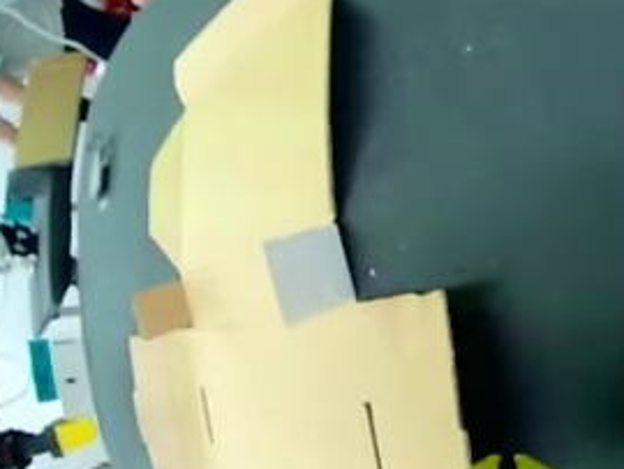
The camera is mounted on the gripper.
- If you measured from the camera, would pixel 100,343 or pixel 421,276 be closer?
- Going with pixel 421,276.
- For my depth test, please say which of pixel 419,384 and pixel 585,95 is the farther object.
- Pixel 419,384 lies farther out.
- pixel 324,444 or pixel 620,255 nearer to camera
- That's pixel 620,255.
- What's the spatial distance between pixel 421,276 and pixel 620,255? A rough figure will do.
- Roughly 8 cm in a straight line.
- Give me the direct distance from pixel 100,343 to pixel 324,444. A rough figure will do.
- That's roughly 54 cm.
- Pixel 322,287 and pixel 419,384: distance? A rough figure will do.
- Around 6 cm.
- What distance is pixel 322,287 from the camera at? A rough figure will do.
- It's about 21 cm away.
